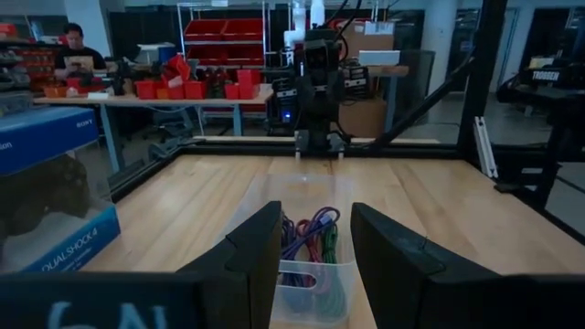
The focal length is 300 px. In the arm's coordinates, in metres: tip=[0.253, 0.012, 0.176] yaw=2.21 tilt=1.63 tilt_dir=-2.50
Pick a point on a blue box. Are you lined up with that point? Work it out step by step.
Blue box: pixel (59, 225)
Spot straight below the gripper: below the image
Error right in the image ~ -0.287 m
Error up in the image ~ 0.209 m
Image right, in the arm's axes = (cos(yaw), sin(yaw)) = (cos(2.21), sin(2.21)) = (-0.597, 0.803)
Image up, in the arm's axes = (-sin(yaw), cos(yaw)) = (-0.803, -0.597)
Move = error right * image right + error up * image up = -0.287 * (-0.597, 0.803) + 0.209 * (-0.803, -0.597) = (0.004, -0.355) m
Target = tip + move = (0.253, 0.012) + (0.004, -0.355) = (0.257, -0.343) m
Length of the move = sqrt(0.004**2 + (-0.355)**2) = 0.355 m
Lined up (within 0.02 m)? 0.355 >= 0.02, so no
